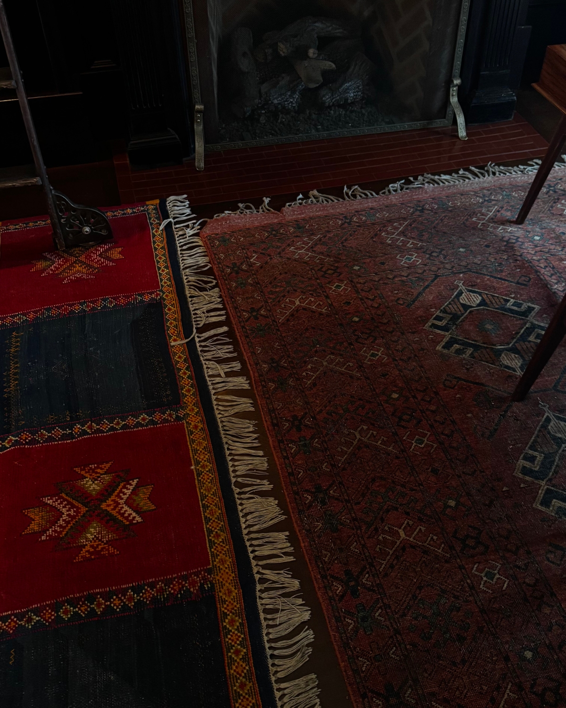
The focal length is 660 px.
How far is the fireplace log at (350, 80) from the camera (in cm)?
338.7
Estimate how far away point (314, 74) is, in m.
3.336
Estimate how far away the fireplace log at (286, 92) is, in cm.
335.2
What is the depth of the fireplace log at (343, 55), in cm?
335.0
